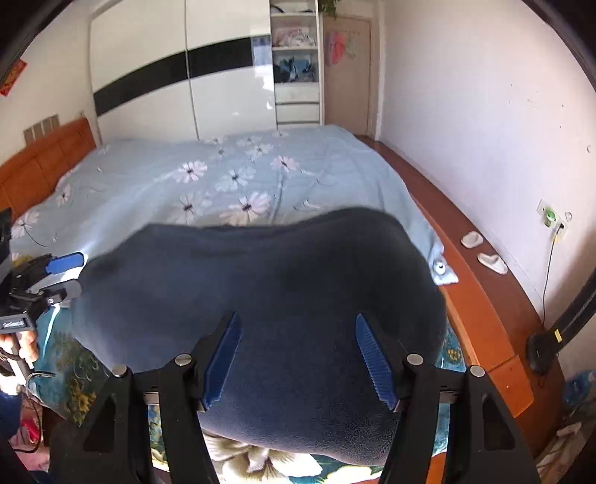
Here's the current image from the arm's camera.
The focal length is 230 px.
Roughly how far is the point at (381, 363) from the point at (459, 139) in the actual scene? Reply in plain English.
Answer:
Going straight from the point at (381, 363) to the point at (459, 139) covers 2.122 m.
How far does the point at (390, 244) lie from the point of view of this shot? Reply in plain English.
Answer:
The estimated depth of the point at (390, 244) from the camera is 0.197 m.
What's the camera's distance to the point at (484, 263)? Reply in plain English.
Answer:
The z-distance from the camera to the point at (484, 263) is 1.053 m.
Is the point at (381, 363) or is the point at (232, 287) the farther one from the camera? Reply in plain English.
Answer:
From the camera's viewpoint, the farther of the point at (381, 363) and the point at (232, 287) is the point at (232, 287).
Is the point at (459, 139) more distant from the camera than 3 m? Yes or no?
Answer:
no
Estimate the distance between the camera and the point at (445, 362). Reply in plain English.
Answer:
The depth of the point at (445, 362) is 0.300 m.
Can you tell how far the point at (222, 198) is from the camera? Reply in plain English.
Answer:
The depth of the point at (222, 198) is 0.718 m.
